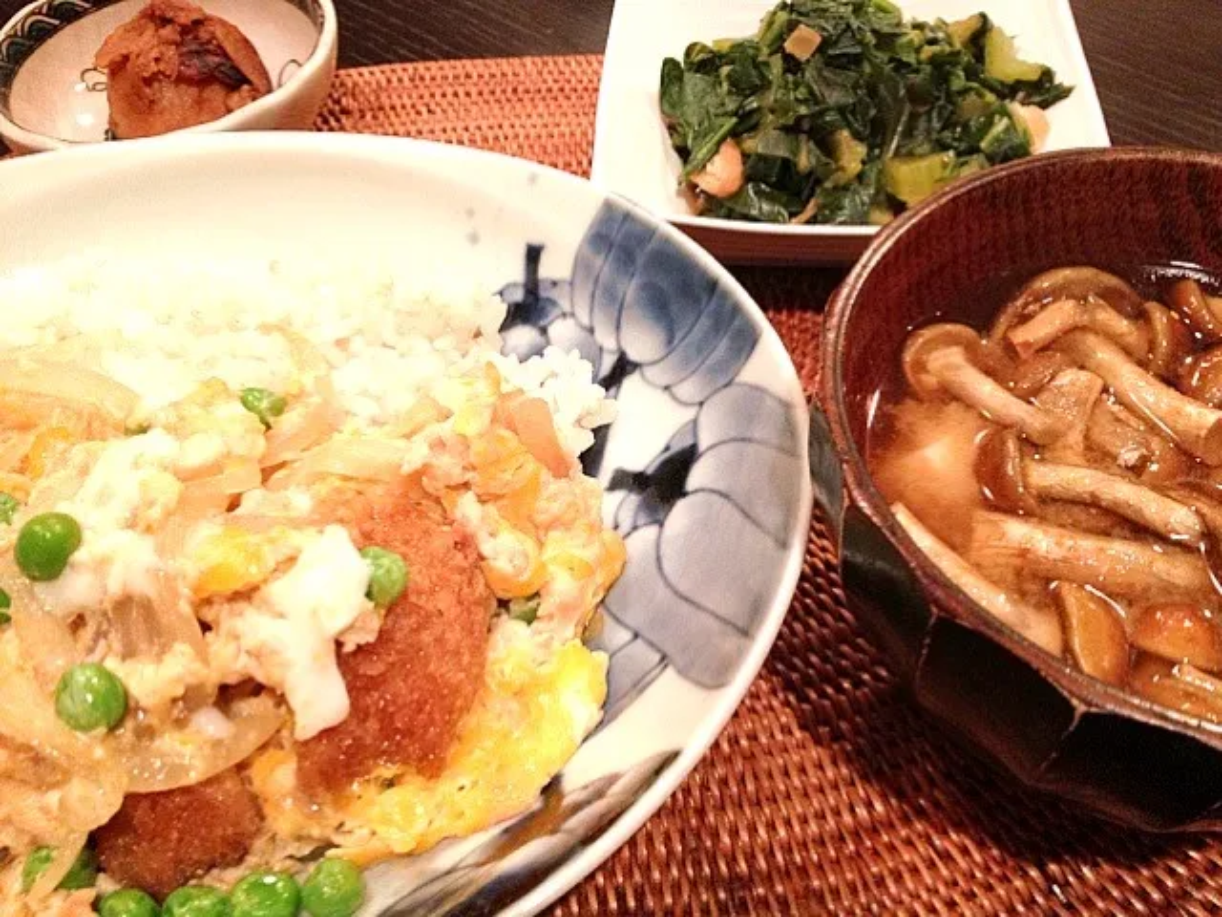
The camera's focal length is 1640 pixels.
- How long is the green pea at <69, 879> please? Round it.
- 1 centimetre
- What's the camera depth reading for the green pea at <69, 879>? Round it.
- 24 centimetres
